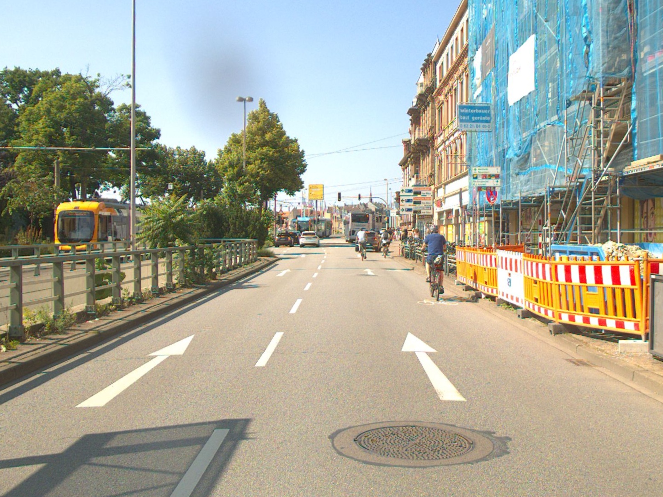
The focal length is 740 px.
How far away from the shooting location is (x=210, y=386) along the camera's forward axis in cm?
775

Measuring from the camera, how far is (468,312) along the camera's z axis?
15205mm

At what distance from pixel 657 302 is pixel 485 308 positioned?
24.5ft

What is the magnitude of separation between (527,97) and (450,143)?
29.9 meters

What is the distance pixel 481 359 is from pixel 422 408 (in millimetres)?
3045

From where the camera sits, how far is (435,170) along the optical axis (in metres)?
63.5

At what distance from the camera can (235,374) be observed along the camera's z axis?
8359 millimetres

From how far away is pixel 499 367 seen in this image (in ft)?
29.1

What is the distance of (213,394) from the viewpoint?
7.27 metres

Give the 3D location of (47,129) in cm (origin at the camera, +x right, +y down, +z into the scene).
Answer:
(-2464, -989, 6490)

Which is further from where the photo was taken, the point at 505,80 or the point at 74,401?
the point at 505,80

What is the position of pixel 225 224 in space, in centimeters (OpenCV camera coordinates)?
(-644, -142, 4492)

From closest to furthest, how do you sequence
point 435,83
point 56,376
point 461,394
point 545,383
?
point 461,394
point 545,383
point 56,376
point 435,83

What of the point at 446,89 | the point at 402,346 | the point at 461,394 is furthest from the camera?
the point at 446,89

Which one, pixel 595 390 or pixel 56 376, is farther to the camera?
pixel 56 376

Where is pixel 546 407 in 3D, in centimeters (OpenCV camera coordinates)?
(193, 136, 658)

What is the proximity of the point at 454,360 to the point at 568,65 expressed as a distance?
1097 cm

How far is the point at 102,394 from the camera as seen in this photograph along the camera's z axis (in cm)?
754

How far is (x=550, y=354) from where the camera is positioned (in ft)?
32.6

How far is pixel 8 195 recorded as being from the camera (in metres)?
48.6

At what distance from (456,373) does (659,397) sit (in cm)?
214

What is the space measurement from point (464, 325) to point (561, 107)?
10153mm

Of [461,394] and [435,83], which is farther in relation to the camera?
[435,83]
